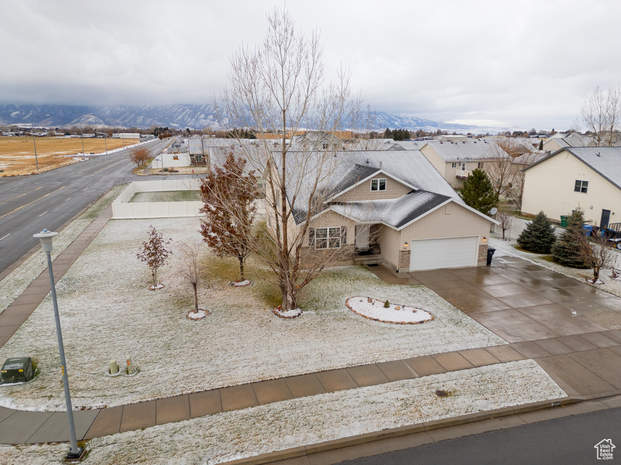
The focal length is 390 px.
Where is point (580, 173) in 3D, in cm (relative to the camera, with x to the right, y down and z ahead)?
(2134, -468, 3050)

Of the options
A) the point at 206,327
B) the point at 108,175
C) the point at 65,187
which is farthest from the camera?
the point at 108,175

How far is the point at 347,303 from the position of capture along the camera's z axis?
17.4 meters

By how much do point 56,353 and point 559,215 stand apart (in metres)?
36.0

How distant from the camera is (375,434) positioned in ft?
31.2

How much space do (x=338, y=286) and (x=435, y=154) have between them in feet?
127

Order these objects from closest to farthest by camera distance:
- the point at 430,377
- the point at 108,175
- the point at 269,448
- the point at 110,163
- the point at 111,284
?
the point at 269,448
the point at 430,377
the point at 111,284
the point at 108,175
the point at 110,163

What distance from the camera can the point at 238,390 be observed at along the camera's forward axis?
36.9 ft

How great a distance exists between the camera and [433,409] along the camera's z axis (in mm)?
10406

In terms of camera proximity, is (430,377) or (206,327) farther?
(206,327)

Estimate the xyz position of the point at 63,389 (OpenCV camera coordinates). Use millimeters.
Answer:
(-7318, 4660, 11406)

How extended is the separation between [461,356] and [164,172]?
60.2m

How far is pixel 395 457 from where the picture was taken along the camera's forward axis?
29.4 feet

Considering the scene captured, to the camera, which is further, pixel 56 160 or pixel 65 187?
pixel 56 160

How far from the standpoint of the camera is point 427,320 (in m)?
15.5

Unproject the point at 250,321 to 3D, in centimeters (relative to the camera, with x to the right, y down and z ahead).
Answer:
(-244, 359, 1558)

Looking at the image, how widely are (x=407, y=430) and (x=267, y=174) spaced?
10129 mm

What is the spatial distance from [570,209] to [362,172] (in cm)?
1973

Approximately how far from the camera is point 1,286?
19.0 m

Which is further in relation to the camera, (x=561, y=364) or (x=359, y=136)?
(x=359, y=136)

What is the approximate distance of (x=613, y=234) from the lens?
26484mm

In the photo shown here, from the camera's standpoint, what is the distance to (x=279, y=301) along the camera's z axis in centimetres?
1766

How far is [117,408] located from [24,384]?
11.3 ft
